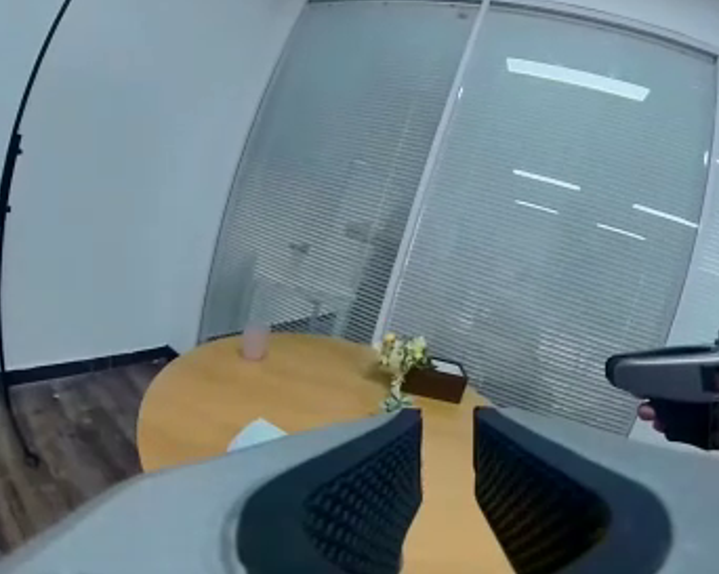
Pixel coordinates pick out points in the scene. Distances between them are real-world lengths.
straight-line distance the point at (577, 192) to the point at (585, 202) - 2 inches
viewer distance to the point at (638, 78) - 31 inches
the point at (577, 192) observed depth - 38 inches
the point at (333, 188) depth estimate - 59 inches
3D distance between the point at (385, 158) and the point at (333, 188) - 11 inches
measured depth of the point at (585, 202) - 38 inches
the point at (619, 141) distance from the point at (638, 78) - 13 inches
